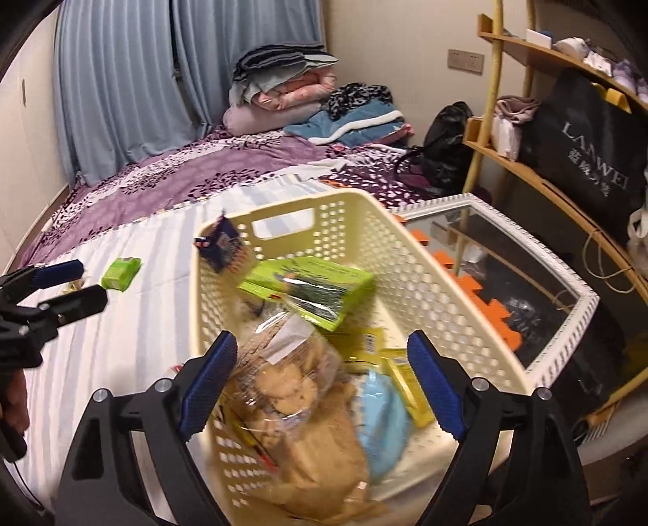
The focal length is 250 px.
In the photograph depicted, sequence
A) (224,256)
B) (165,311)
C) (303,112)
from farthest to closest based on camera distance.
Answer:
(303,112)
(165,311)
(224,256)

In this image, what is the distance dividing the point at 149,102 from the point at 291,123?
0.91 meters

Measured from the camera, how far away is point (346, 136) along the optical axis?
101.4 centimetres

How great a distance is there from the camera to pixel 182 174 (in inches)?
35.08

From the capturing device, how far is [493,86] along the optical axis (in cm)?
36.2

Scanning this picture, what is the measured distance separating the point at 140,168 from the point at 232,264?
1352mm

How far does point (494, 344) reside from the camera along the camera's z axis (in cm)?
13.4

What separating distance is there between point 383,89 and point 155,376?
140.5 cm

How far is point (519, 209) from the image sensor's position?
2.130 feet

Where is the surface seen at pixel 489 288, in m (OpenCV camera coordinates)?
(0.248, 0.033, 0.313)

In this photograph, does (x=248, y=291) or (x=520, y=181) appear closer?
(x=248, y=291)

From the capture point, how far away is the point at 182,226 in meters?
0.46

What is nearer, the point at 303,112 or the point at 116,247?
the point at 116,247

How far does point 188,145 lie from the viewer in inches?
48.10

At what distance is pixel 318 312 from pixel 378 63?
1.41 meters

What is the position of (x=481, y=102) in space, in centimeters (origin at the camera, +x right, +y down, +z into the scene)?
(58.0, -60.3, 62.7)

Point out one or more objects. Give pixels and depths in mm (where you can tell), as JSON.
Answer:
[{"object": "basket", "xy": [291, 202], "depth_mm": 265}, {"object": "white-framed mirror", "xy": [567, 316]}, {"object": "purple-blue pack", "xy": [220, 243], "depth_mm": 224}, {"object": "green box", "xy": [308, 287], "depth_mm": 180}]

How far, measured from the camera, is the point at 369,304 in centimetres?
28.8
